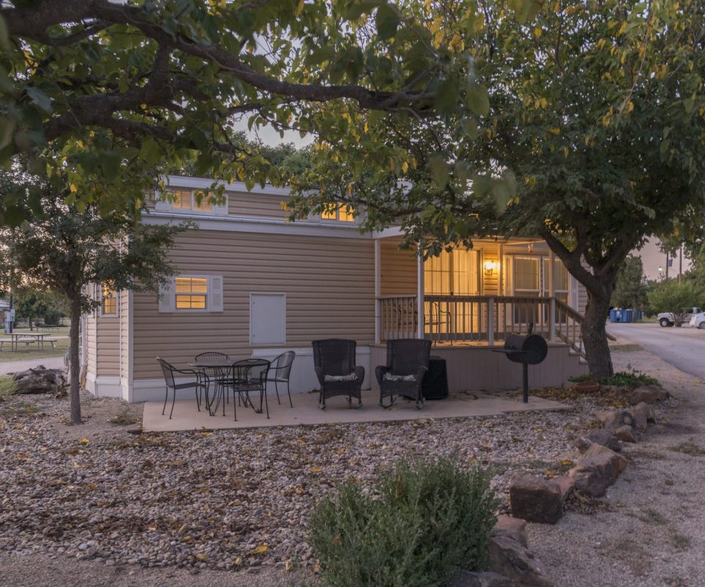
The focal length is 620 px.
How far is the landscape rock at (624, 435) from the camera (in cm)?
717.2
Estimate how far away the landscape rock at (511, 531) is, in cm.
372.5
